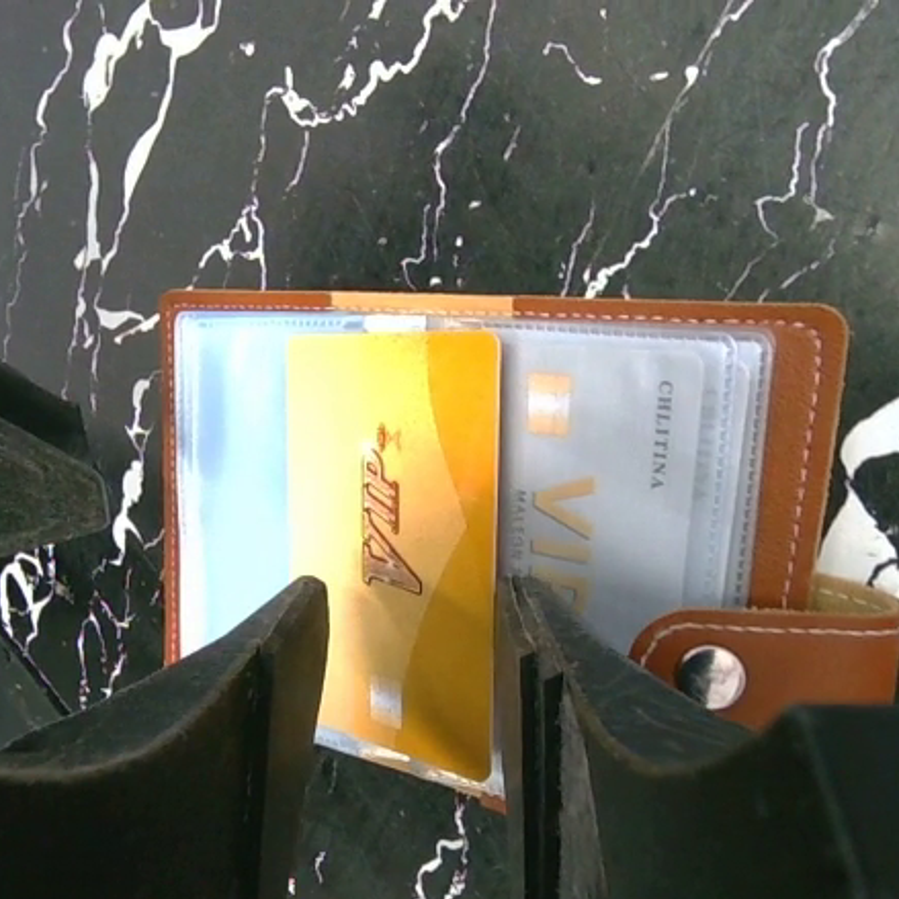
So that the arms' paths don't cross, which object should the left-hand arm in the image handle, the gold VIP credit card near <402, 541> or the silver credit card near <617, 494>?
the gold VIP credit card

Suppose the silver credit card near <617, 494> got nudged directly away from the gold VIP credit card near <402, 541>. Would it move to the right or left in the image?
right

When the card holder near <805, 453> is dragged toward the photo's centre, which side of it leads, right or left?
left

